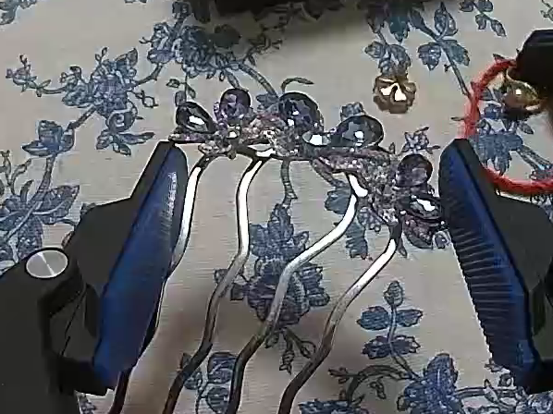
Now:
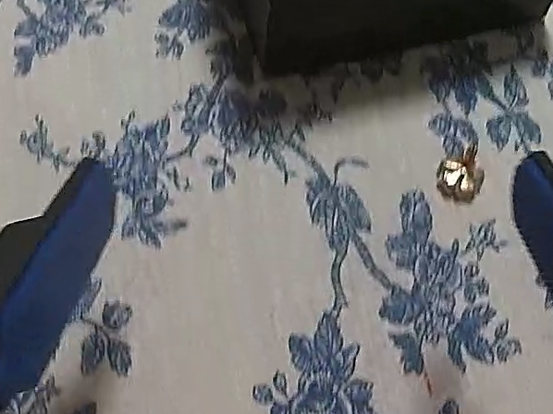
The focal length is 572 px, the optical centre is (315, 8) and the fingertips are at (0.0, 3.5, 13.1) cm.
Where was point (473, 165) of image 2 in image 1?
[406, 81]
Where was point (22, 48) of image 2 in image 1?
[6, 2]
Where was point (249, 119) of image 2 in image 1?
[206, 49]
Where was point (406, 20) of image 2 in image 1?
out of view
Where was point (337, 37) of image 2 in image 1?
out of view
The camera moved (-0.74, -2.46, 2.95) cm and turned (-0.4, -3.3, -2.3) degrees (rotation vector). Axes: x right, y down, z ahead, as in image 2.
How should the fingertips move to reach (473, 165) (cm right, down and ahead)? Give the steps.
In image 1: (406, 81)
Lens distortion: too large to triangulate
Estimated depth ~ 17.9 cm
Right of the camera ~ 5.2 cm
Down from the camera ~ 5.2 cm
Offset = (right, down, depth) - fingertips = (5.2, 5.2, 17.9) - (0.0, 3.5, 13.1) = (5.2, 1.7, 4.8) cm
Between the fingers? no
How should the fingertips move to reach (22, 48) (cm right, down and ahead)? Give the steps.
In image 1: (6, 2)
Lens distortion: too large to triangulate
Estimated depth ~ 19.8 cm
Right of the camera ~ -11.2 cm
Down from the camera ~ 1.5 cm
Offset = (right, down, depth) - fingertips = (-11.2, 1.5, 19.8) - (0.0, 3.5, 13.1) = (-11.2, -2.0, 6.7) cm
Between the fingers? no
